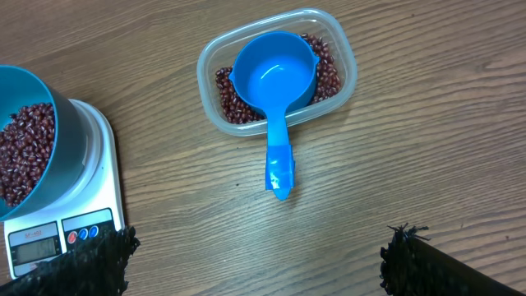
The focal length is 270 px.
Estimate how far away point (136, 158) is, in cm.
35.2
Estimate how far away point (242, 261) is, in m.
0.308
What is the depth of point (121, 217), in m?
0.323
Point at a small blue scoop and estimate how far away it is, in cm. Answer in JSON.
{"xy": [273, 75], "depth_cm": 31.5}
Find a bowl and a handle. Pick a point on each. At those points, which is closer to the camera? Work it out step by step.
Bowl: pixel (25, 90), depth ≈ 31.4 cm
Handle: pixel (280, 163), depth ≈ 24.2 cm
Compare the depths: 24.2 < 31.4
Closer to the camera: handle
